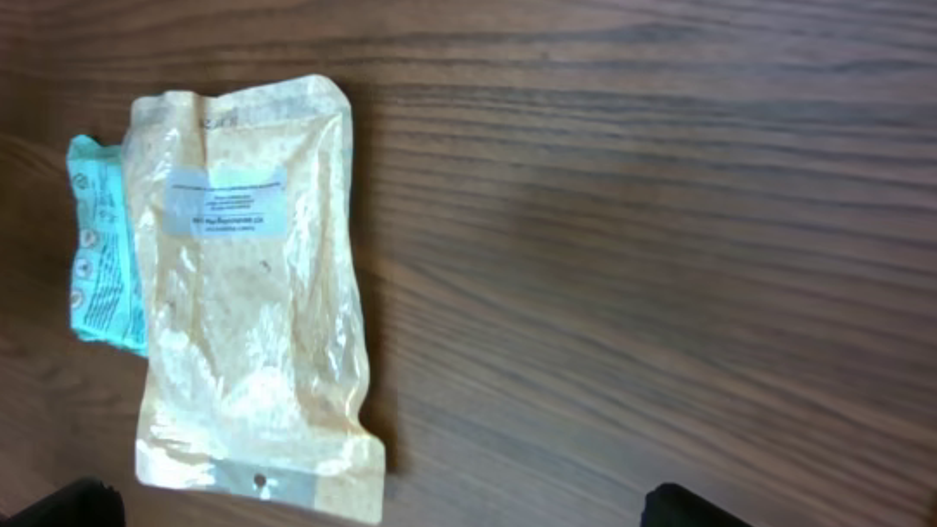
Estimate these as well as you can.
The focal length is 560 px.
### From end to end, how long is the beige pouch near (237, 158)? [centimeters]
22.5cm

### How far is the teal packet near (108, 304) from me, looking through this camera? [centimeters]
33.2cm

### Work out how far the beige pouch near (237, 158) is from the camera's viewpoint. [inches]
10.8in

